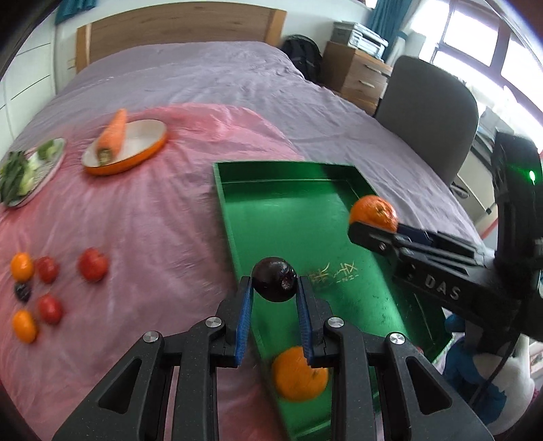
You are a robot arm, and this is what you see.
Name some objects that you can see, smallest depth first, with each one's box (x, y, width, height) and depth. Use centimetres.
1. dark small fruit: [251, 257, 46, 45], 11.1 cm
2. orange carrot: [96, 109, 31, 57], 22.7 cm
3. green tray: [214, 161, 237, 280], 25.2 cm
4. orange and white plate: [81, 119, 86, 57], 28.8 cm

